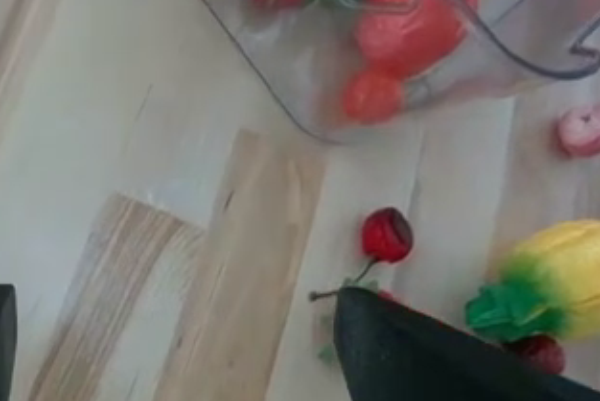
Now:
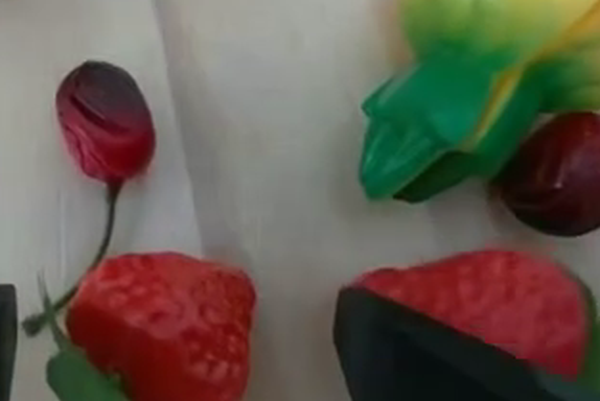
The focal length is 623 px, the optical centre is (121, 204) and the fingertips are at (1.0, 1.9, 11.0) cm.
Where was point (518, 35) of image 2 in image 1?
[553, 295]
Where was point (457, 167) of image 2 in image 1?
[505, 330]
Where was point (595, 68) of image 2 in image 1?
[569, 322]
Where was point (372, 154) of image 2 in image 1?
[475, 307]
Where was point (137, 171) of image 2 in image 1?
[393, 261]
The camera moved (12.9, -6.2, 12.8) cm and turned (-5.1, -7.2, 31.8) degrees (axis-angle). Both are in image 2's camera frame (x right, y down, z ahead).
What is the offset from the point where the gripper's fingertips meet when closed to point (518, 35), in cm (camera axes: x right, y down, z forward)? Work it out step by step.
In image 1: (553, 295)
Lens distortion: small
Corrected for the turn = (553, 295) rotated by (5.1, 7.2, -31.8) degrees = (647, -42)
Parallax in x = 647 - 518 = 129 px
Pixels from centre = 647 - 121 = 526 px
Depth = (focal length * move right - pixels from centre * move ahead) / parallax = (623 * 12.9 - 526 * 12.8) / 129 = (8036.7 - 6732.8) / 129 = 1303.9 / 129 = 10.1 cm
Right of the camera = (x - centre x) * depth / focal length = (518 - 121) * 10.1 / 623 = 6.4 cm
Down from the camera = (y - centre y) * depth / focal length = (35 - 204) * 10.1 / 623 = -2.7 cm
From the fingertips = (right, down, depth) - fingertips = (6.4, -2.7, 10.1) - (1.0, 1.9, 11.0) = (5.4, -4.6, -0.9) cm
If I closed now, would that point be between the fingertips? no
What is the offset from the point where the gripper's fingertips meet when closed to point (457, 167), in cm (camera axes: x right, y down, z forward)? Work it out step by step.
In image 1: (505, 330)
Lens distortion: small
Corrected for the turn = (505, 330) rotated by (5.1, 7.2, -31.8) degrees = (615, 21)
Parallax in x = 615 - 457 = 158 px
Pixels from centre = 615 - 121 = 494 px
Depth = (focal length * move right - pixels from centre * move ahead) / parallax = (623 * 12.9 - 494 * 12.8) / 158 = (8036.7 - 6323.2) / 158 = 1713.5 / 158 = 10.8 cm
Right of the camera = (x - centre x) * depth / focal length = (457 - 121) * 10.8 / 623 = 5.8 cm
Down from the camera = (y - centre y) * depth / focal length = (167 - 204) * 10.8 / 623 = -0.6 cm
From the fingertips = (right, down, depth) - fingertips = (5.8, -0.6, 10.8) - (1.0, 1.9, 11.0) = (4.8, -2.5, -0.2) cm
If I closed now, would that point be between the fingertips? no
